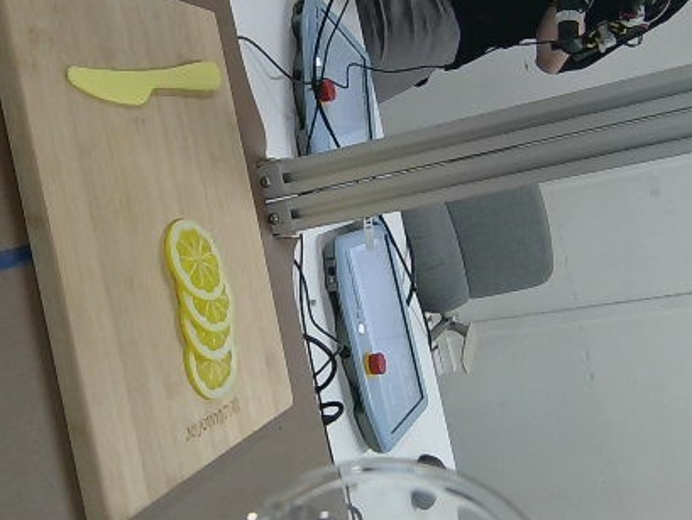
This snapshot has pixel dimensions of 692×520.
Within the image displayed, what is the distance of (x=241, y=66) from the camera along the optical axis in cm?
68.4

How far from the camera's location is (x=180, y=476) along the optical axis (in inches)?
19.36

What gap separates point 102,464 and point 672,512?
8.192 ft

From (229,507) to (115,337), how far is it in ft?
0.589

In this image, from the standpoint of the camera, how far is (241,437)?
56.4cm

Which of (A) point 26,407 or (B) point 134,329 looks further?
(B) point 134,329

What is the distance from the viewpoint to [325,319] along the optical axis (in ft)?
3.319

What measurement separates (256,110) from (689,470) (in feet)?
7.456

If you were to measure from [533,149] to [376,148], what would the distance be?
4.91 inches

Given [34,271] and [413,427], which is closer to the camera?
[34,271]

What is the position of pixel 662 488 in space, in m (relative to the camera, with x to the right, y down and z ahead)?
(0.995, 0.719, 2.530)

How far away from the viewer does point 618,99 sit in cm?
57.1

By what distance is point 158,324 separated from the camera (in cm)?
49.5

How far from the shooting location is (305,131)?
1.020 m

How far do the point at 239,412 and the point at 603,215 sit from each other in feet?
6.847

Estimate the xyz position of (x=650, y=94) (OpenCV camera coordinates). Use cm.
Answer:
(21.6, -11.8, 56.3)

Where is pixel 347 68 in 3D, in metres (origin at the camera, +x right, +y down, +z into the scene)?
(0.002, -0.287, 1.165)

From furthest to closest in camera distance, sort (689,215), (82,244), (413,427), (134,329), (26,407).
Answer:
1. (689,215)
2. (413,427)
3. (134,329)
4. (82,244)
5. (26,407)

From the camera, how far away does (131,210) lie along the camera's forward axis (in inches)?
19.21

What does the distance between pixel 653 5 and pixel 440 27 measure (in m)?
0.471

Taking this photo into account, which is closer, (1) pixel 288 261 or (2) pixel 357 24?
(1) pixel 288 261

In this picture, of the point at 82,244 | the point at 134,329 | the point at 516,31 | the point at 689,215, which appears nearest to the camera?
the point at 82,244

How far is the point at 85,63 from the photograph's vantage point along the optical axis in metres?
0.468
